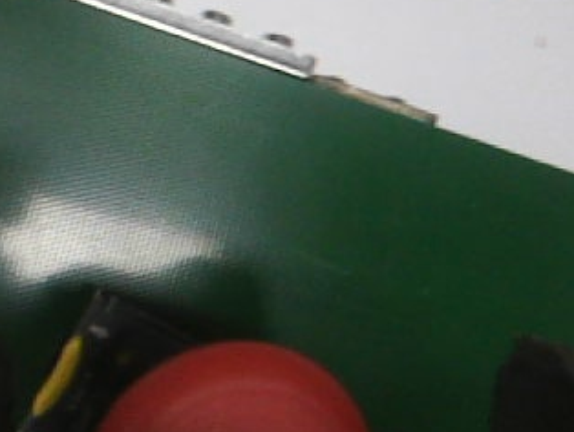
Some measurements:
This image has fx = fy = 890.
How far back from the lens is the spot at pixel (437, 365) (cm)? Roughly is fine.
20 cm.
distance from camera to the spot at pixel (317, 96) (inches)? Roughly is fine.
About 8 in.
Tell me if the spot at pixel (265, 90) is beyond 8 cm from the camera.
yes
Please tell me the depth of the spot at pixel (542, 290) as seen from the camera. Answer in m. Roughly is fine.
The depth is 0.21 m.
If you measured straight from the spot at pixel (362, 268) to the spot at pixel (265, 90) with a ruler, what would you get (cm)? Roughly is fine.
Roughly 4 cm in a straight line.
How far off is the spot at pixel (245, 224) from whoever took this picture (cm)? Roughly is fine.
Its depth is about 19 cm.
